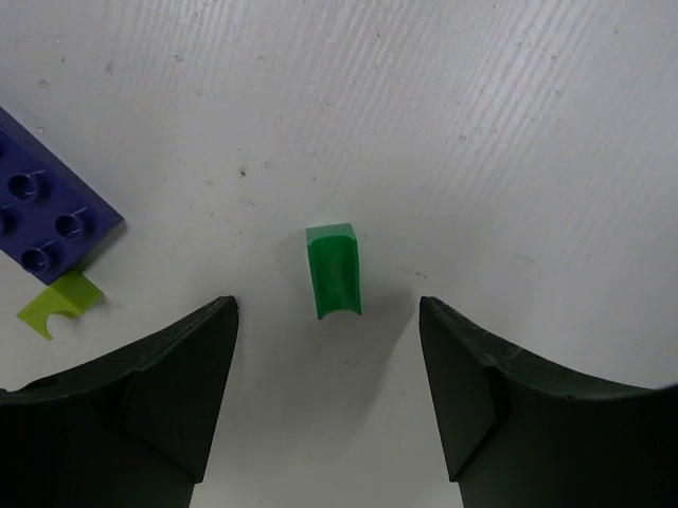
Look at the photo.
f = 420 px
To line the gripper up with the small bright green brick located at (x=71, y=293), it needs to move 82 millimetres to the left.
